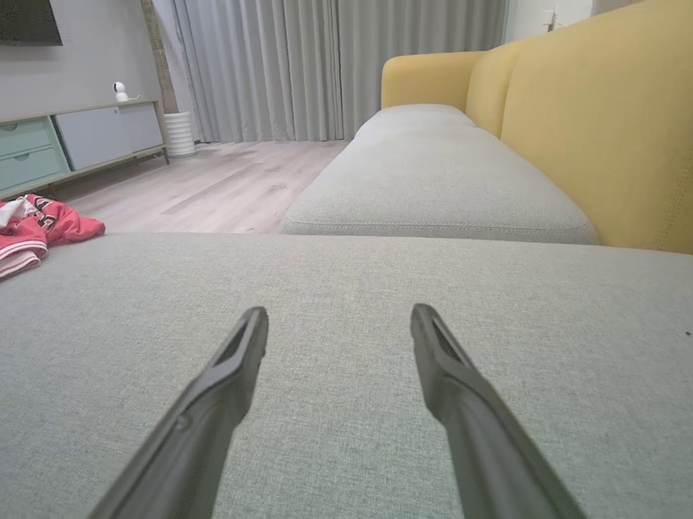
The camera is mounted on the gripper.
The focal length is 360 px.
Looking at the low cabinet seen at column 16, row 143 and the point at column 197, row 327, the camera sits closer to the point at column 197, row 327.
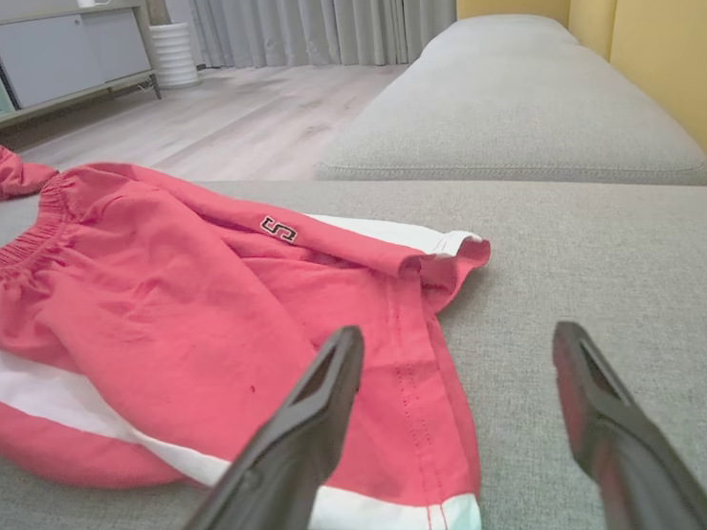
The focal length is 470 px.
Looking at the shorts seen at column 173, row 329 and the point at column 268, row 26, the camera sits closer to the shorts seen at column 173, row 329.
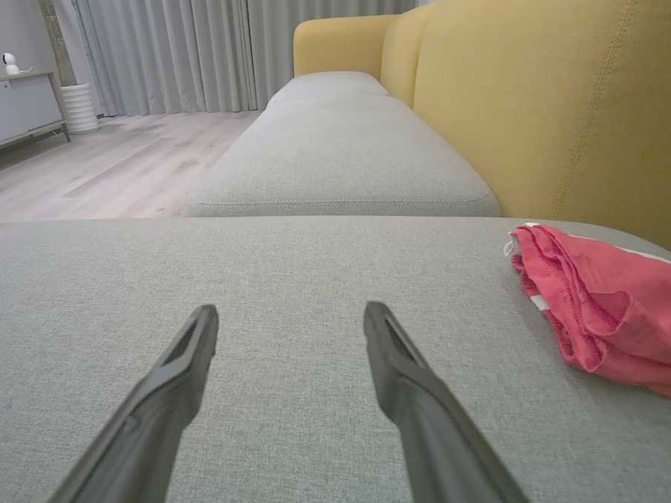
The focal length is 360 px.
Looking at the point at column 660, row 143 and the point at column 436, row 14, the camera sits closer to the point at column 660, row 143.
